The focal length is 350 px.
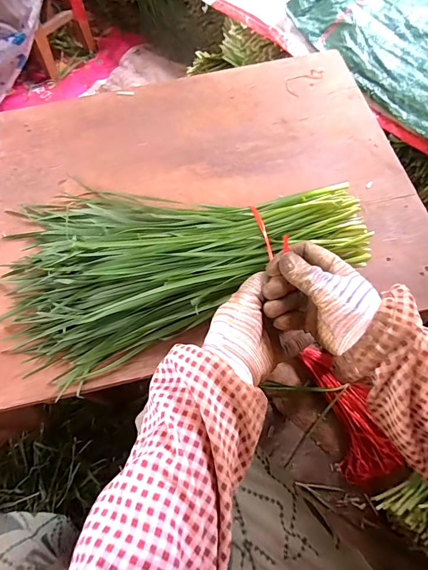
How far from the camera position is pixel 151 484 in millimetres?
249

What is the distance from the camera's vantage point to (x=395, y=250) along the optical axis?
0.471 m

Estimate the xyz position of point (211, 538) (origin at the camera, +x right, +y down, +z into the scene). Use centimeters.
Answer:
(-0.2, 18.0, 25.5)

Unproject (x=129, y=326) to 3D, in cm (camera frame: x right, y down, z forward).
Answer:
(-9.8, 4.7, 40.9)

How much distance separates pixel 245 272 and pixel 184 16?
3.629 ft

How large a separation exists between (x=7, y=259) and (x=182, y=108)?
1.168ft

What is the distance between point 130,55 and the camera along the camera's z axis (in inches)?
47.34

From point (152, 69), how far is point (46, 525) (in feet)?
4.126

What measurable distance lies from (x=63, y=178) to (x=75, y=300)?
0.218 metres

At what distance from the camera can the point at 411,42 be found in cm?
63.9

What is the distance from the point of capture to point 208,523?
0.845 ft

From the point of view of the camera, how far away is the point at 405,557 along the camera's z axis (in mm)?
687

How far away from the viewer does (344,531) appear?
2.320ft

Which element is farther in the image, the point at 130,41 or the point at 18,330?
the point at 130,41

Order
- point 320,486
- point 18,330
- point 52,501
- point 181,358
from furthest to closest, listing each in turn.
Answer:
point 320,486 → point 52,501 → point 18,330 → point 181,358

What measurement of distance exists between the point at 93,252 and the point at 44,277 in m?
0.071

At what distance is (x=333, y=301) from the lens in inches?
11.69

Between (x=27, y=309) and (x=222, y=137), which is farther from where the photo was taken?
(x=222, y=137)

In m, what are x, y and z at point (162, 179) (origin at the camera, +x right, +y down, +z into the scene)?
(-0.076, -0.155, 0.520)

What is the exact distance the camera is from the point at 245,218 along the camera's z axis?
40.8 centimetres

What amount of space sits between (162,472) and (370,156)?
1.657 feet

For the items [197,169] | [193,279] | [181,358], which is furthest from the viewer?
[197,169]

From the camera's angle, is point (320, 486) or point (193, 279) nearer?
point (193, 279)
